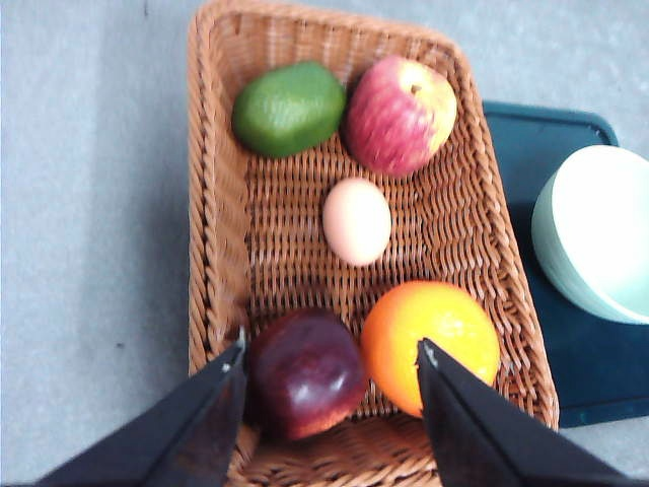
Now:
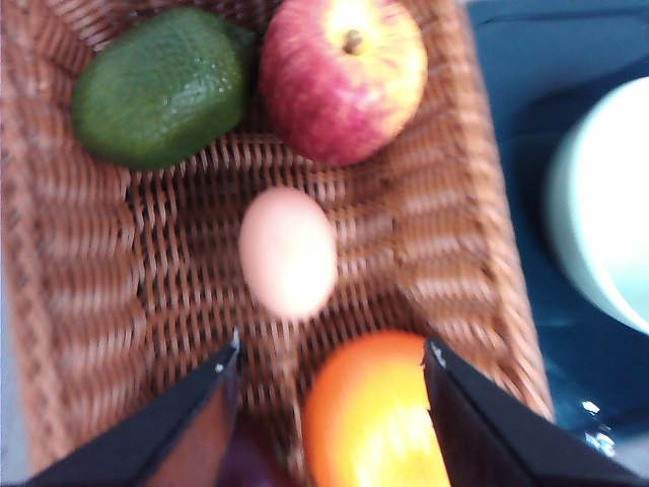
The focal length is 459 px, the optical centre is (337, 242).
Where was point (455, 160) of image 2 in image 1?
[471, 174]
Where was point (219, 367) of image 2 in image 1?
on the gripper
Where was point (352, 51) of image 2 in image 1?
[415, 92]
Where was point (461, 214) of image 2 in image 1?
[474, 209]
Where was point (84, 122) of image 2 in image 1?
[246, 112]
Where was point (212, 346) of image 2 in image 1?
[292, 290]
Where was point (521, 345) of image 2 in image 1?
[522, 292]
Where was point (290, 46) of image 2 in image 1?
[380, 82]
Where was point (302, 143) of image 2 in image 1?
[375, 149]
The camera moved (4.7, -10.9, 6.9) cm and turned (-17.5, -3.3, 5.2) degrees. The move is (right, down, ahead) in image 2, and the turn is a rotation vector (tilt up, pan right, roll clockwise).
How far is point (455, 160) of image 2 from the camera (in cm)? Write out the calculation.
In image 1: (471, 174)
Lens distortion: small
Corrected for the turn = (471, 174) rotated by (17.5, 3.3, -5.2) degrees = (502, 1)
Shift in y = 1 - 160 = -159 px
Pixels from centre = 1 - 242 = -241 px
Depth = (focal length * move down - pixels from centre * move ahead) / shift = (459 * (-10.9) - (-241) * 6.9) / (-159) = (-5003.1 - (-1662.9)) / (-159) = -3340.2 / (-159) = 21.0 cm
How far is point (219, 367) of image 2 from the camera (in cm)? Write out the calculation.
In image 1: it moves with the camera, so can't triangulate
Estimated depth ~ 10.7 cm
